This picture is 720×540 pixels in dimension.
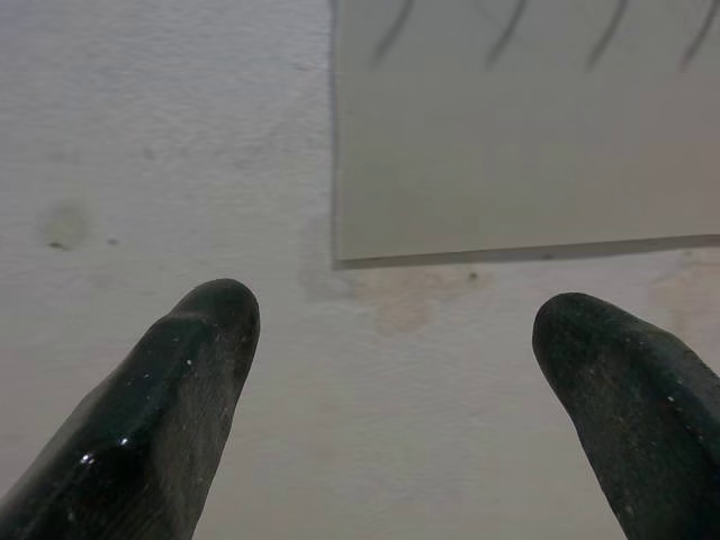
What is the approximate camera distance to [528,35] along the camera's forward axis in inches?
9.68

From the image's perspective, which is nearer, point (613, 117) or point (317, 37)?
point (317, 37)

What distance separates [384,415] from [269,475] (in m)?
0.088

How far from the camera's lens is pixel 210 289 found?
0.093 metres

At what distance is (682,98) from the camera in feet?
0.911

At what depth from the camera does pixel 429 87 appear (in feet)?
0.803

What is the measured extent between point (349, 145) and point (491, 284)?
12.8cm

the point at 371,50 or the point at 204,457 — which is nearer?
the point at 204,457

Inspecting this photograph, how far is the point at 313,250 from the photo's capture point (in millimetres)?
263

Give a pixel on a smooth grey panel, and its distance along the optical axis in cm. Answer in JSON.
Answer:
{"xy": [518, 147], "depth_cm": 26.6}

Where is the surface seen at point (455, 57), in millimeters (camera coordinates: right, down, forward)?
(49, -112, 242)

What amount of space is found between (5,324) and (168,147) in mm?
130

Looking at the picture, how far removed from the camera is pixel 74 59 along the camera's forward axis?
0.689 ft

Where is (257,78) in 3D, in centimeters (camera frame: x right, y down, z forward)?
(-5.4, -9.5, 22.8)

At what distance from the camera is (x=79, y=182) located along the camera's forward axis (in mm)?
227

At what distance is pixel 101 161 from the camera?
226mm

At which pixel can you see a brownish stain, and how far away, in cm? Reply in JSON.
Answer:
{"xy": [411, 297], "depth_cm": 28.6}

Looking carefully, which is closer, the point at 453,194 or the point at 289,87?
the point at 289,87

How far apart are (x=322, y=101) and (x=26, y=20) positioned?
13.5 cm
